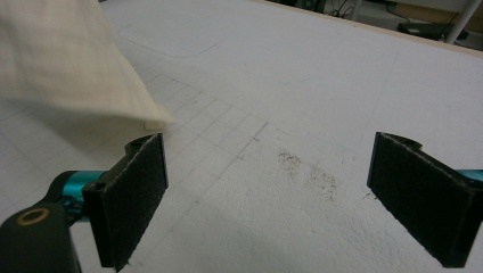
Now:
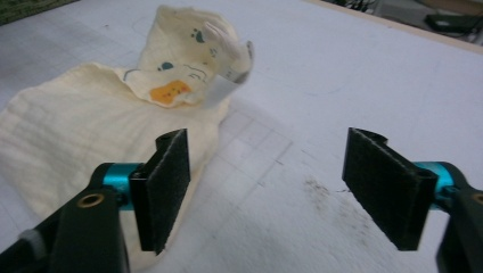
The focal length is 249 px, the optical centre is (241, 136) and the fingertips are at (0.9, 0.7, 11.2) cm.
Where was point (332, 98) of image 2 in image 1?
[302, 85]
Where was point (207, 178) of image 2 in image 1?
[191, 154]
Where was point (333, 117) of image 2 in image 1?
[303, 101]
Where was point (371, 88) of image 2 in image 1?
[338, 76]
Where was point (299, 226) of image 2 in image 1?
[274, 189]
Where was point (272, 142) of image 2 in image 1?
[249, 123]
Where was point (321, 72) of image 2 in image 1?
[293, 65]
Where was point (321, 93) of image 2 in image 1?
[293, 82]
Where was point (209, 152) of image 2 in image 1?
[191, 134]
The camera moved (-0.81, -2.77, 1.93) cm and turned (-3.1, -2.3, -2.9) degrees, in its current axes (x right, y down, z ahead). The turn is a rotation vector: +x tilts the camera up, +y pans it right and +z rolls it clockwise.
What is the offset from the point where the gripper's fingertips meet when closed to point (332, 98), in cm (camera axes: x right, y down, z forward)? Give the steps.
Same point in image 1: (302, 85)
Lens distortion: small
With the camera's turn undone = (302, 85) rotated by (3.1, 2.3, 2.9) degrees = (316, 74)
Shift in y = 74 - 98 = -24 px
Pixels from centre = 74 - 136 = -62 px
Depth = (focal length * move down - pixels from centre * move ahead) / shift = (249 * (-2.77) - (-62) * 1.93) / (-24) = (-689.73 - (-119.66)) / (-24) = -570.07 / (-24) = 23.8 cm
Right of the camera = (x - centre x) * depth / focal length = (332 - 241) * 23.8 / 249 = 8.7 cm
Down from the camera = (y - centre y) * depth / focal length = (98 - 136) * 23.8 / 249 = -3.6 cm
From the fingertips = (right, down, depth) - fingertips = (8.7, -3.6, 23.8) - (0.9, 0.7, 11.2) = (7.8, -4.3, 12.6) cm
Would the fingertips close on that exact spot? no
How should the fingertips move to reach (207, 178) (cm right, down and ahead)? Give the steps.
Same point in image 1: (191, 154)
Lens distortion: small
With the camera's turn undone = (191, 154) rotated by (3.1, 2.3, 2.9) degrees = (201, 138)
Shift in y = 138 - 178 = -40 px
Pixels from centre = 138 - 136 = 2 px
Depth = (focal length * move down - pixels from centre * move ahead) / shift = (249 * (-2.77) - 2 * 1.93) / (-40) = (-689.73 - 3.86) / (-40) = -693.59 / (-40) = 17.3 cm
Right of the camera = (x - centre x) * depth / focal length = (207 - 241) * 17.3 / 249 = -2.4 cm
Down from the camera = (y - centre y) * depth / focal length = (178 - 136) * 17.3 / 249 = 2.9 cm
From the fingertips = (right, down, depth) - fingertips = (-2.4, 2.9, 17.3) - (0.9, 0.7, 11.2) = (-3.3, 2.2, 6.1) cm
Would the fingertips close on that exact spot? no
